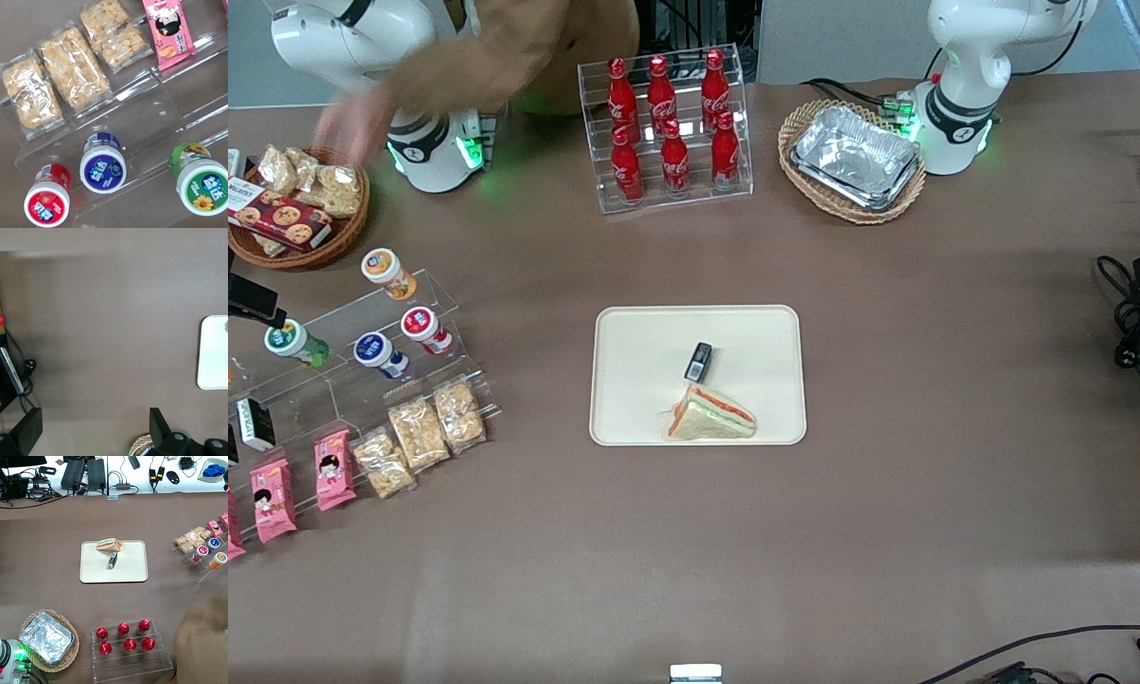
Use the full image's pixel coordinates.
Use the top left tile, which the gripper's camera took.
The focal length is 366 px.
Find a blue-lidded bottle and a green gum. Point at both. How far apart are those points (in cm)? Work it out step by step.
Blue-lidded bottle: at (103, 167), depth ≈ 42.8 cm
Green gum: at (204, 184), depth ≈ 35.9 cm
Gap across the image ≈ 9.6 cm
Depth gap = 42.8 - 35.9 = 6.9 cm
Straight-line distance = sqrt(gap across the image^2 + depth gap^2) = sqrt(9.6^2 + 6.9^2) = 11.8 cm
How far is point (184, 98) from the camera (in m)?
0.573
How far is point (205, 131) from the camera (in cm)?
57.9
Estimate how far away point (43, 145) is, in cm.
56.5
